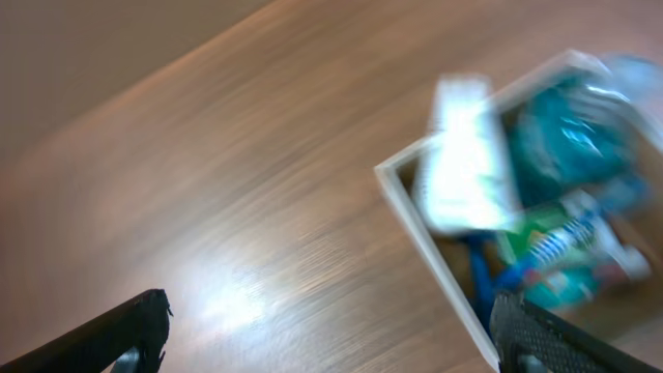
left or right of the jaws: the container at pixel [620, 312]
right
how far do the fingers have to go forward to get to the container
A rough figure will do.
0.15m
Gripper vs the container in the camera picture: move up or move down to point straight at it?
down
